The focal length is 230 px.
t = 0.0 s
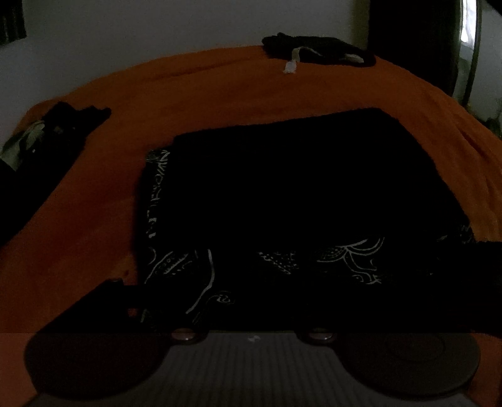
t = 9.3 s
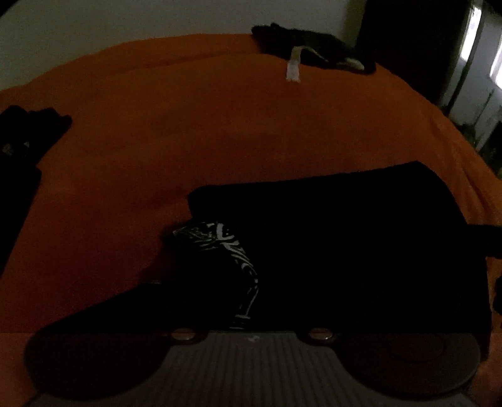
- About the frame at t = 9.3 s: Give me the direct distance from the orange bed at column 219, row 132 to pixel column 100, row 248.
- 187 mm
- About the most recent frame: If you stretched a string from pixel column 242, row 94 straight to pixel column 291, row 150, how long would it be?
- 146 mm
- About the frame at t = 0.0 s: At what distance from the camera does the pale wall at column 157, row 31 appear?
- 700 mm
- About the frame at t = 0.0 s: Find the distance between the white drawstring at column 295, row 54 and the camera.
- 527 mm
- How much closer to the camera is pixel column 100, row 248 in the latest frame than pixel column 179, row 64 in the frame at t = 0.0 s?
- 429 mm
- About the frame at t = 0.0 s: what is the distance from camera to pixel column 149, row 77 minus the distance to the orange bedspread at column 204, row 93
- 137 mm
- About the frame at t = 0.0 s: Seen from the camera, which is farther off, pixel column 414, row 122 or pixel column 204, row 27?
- pixel column 204, row 27
